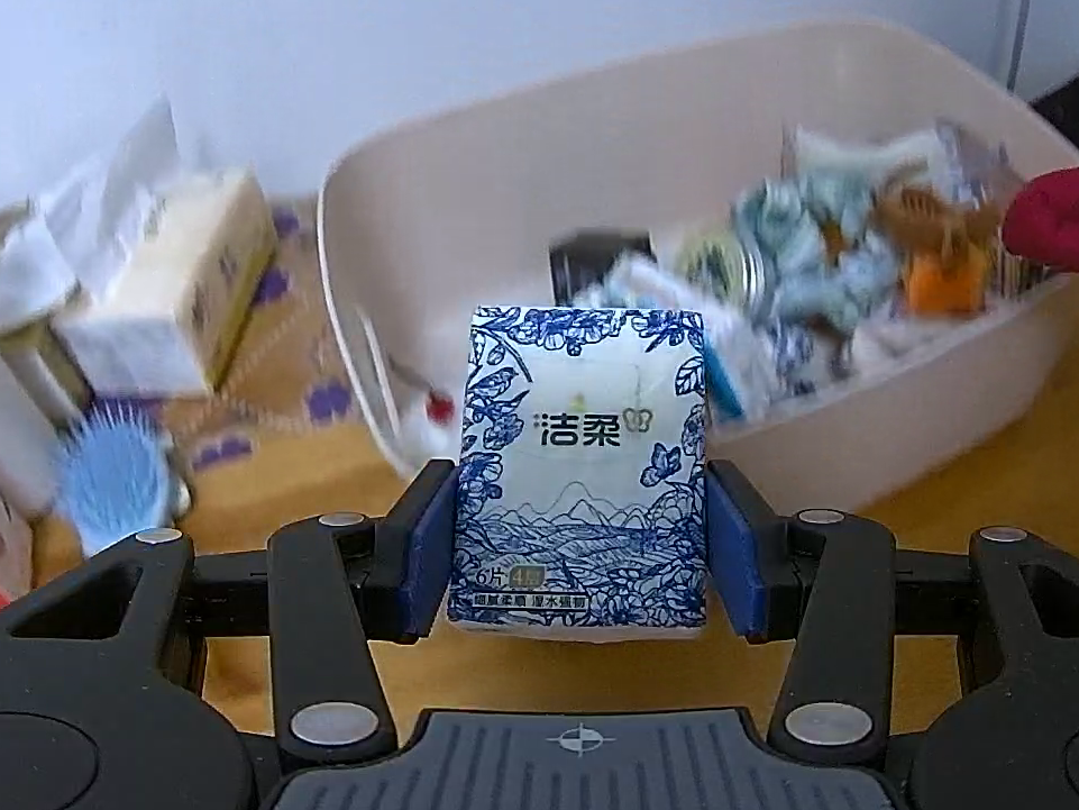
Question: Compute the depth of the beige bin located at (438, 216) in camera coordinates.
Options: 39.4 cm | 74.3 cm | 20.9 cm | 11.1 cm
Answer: 39.4 cm

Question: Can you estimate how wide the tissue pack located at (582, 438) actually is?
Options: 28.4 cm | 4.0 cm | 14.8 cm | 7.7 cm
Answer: 4.0 cm

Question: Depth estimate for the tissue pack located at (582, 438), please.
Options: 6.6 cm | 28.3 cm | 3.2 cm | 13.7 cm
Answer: 13.7 cm

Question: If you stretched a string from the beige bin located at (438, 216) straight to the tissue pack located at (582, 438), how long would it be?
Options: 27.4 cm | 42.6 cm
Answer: 27.4 cm

